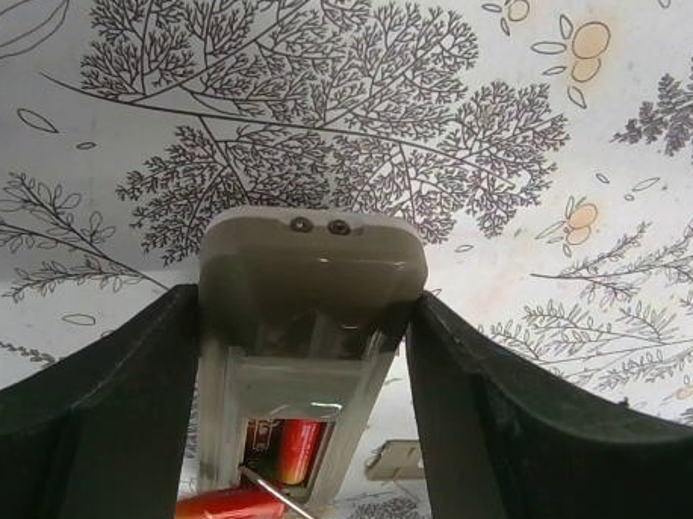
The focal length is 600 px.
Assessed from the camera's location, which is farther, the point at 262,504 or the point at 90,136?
the point at 262,504

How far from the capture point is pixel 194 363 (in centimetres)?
13.9

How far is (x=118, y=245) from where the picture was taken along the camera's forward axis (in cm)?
14.8

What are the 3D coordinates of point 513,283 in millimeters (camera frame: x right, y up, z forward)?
(56, -8, 203)

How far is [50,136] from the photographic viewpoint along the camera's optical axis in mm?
125

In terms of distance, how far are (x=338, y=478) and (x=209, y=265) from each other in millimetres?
100

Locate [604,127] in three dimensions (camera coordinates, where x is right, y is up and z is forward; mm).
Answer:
(73, 38, 171)

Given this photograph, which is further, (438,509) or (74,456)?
(438,509)

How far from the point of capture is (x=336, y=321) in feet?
0.451

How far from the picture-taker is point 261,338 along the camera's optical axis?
0.139m

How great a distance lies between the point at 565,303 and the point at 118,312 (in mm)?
152

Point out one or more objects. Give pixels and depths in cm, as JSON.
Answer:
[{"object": "grey remote control", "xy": [309, 301], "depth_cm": 13.3}]

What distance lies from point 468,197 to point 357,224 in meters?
0.052

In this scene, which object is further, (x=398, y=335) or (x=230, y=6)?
(x=398, y=335)

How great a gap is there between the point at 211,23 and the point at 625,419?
10.3 centimetres

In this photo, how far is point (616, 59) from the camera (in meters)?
0.158

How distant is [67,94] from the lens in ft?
0.395

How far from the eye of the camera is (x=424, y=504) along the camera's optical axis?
0.934 feet
